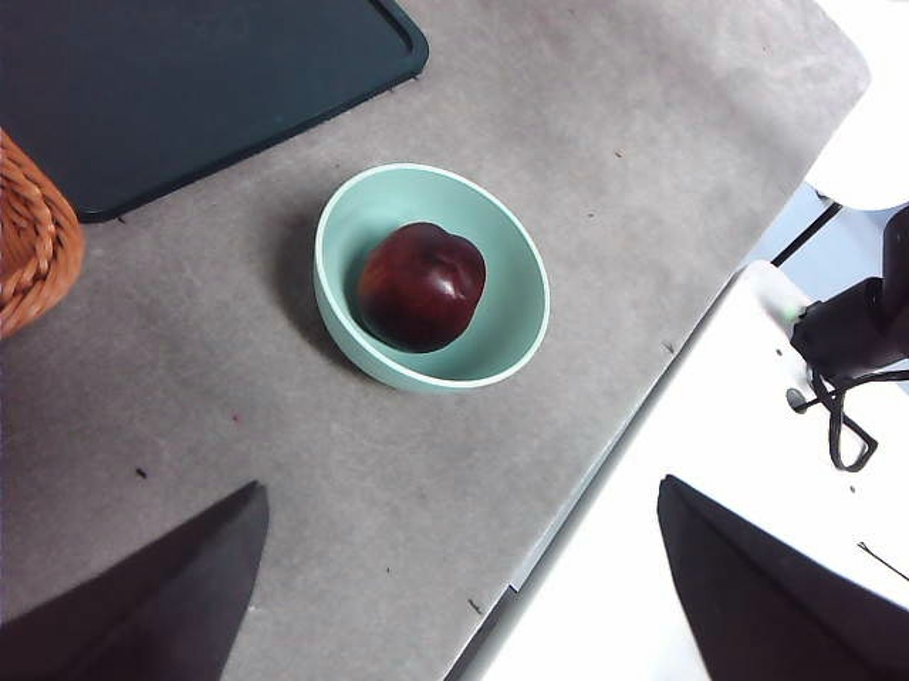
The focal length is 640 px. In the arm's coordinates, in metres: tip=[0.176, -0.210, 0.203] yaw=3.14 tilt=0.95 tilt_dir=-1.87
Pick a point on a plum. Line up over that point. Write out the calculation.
Plum: at (421, 284)
Spot straight below the gripper: (300, 621)
Gap right in the picture ≈ 0.027 m
Gap up in the picture ≈ 0.139 m
Picture right, in the arm's axes = (cos(yaw), sin(yaw)) = (cos(3.14), sin(3.14)) = (-1.000, 0.002)
Picture up, in the arm's axes = (-sin(yaw), cos(yaw)) = (-0.002, -1.000)
Move = gap right × picture right + gap up × picture up = 0.027 × (-1.000, 0.002) + 0.139 × (-0.002, -1.000) = (-0.027, -0.139) m
Goal = tip + move = (0.176, -0.210) + (-0.027, -0.139) = (0.149, -0.349) m
Length of the move = √((-0.027)² + (-0.139)²) = 0.142 m
Lined up before moving (within 0.02 m)? 0.142 ≥ 0.02, so no
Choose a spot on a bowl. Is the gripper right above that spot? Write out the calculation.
Bowl: at (348, 241)
Spot straight below the gripper: (300, 621)
Gap right in the picture ≈ -0.003 m
Gap up in the picture ≈ 0.178 m
Picture right, in the arm's axes = (cos(yaw), sin(yaw)) = (cos(3.14), sin(3.14)) = (-1.000, 0.002)
Picture up, in the arm's axes = (-sin(yaw), cos(yaw)) = (-0.002, -1.000)
Move = gap right × picture right + gap up × picture up = -0.003 × (-1.000, 0.002) + 0.178 × (-0.002, -1.000) = (0.003, -0.178) m
Goal = tip + move = (0.176, -0.210) + (0.003, -0.178) = (0.179, -0.388) m
Length of the move = √(0.003² + (-0.178)²) = 0.178 m
Lined up (within 0.02 m)? 0.178 ≥ 0.02, so no
